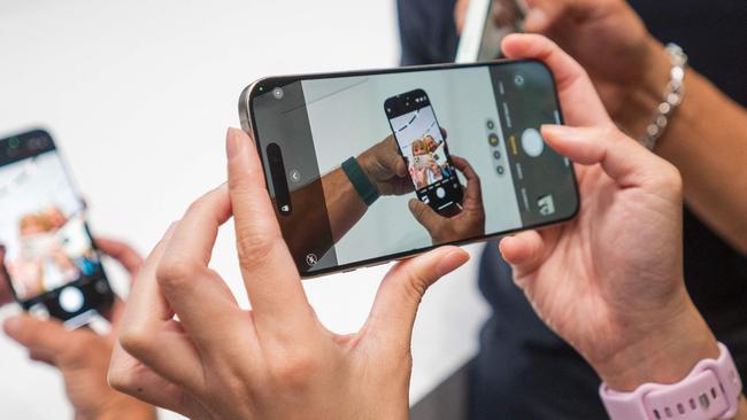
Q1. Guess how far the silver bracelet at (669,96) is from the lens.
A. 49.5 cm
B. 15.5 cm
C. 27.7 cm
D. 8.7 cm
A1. A. 49.5 cm

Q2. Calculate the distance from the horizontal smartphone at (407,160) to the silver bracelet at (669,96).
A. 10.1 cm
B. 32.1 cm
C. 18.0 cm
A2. C. 18.0 cm

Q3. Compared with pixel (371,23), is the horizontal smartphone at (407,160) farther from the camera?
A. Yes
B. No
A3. B. No

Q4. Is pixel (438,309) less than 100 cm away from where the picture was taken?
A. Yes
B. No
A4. A. Yes

